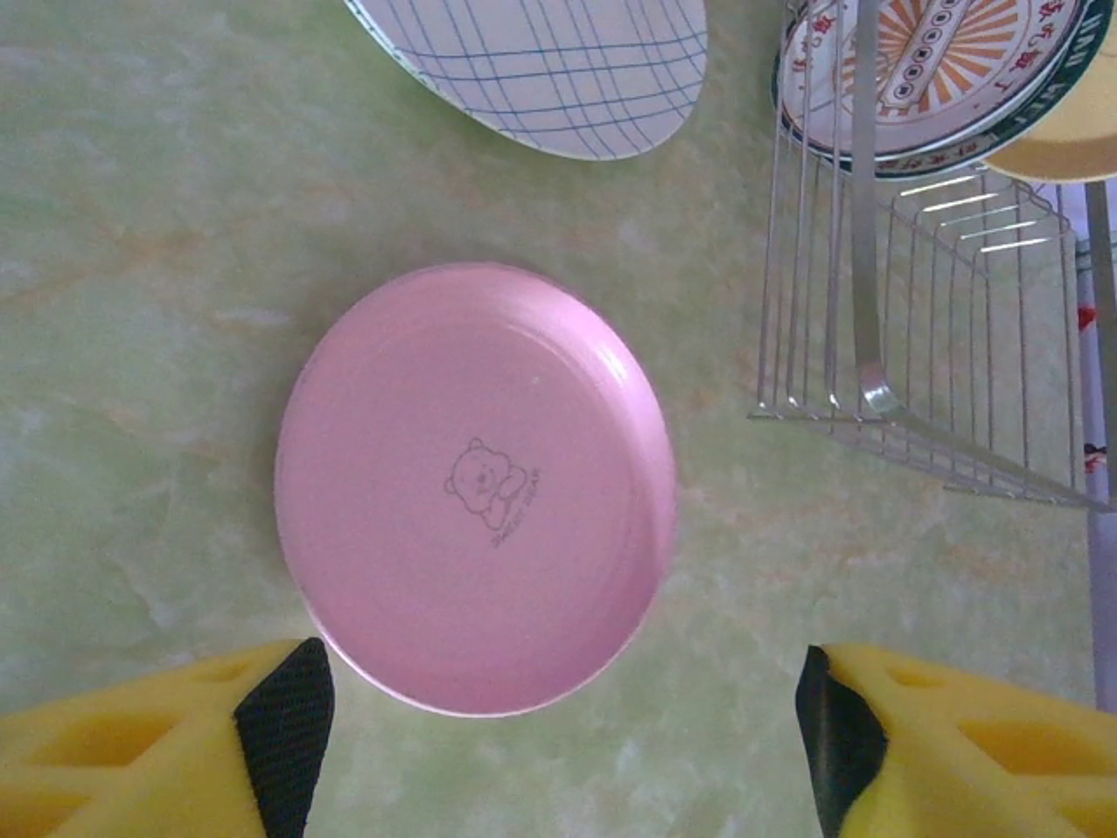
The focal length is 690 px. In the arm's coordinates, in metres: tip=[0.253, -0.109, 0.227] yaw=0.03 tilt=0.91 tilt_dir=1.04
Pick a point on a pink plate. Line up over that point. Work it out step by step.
Pink plate: pixel (475, 491)
Going straight down, the gripper lands at: (260, 590)
Gap right in the image: about 0.088 m
Gap up in the image: about 0.045 m
Image right, in the arm's axes = (cos(yaw), sin(yaw)) = (cos(0.03), sin(0.03)) = (1.000, 0.030)
Image up, in the arm's axes = (-sin(yaw), cos(yaw)) = (-0.030, 1.000)
Move = gap right * image right + gap up * image up = 0.088 * (1.000, 0.030) + 0.045 * (-0.030, 1.000) = (0.087, 0.048) m
Goal = tip + move = (0.253, -0.109) + (0.087, 0.048) = (0.340, -0.061) m
Length of the move = sqrt(0.087^2 + 0.048^2) = 0.099 m
Lined up before moving (within 0.02 m)? 0.099 >= 0.02, so no
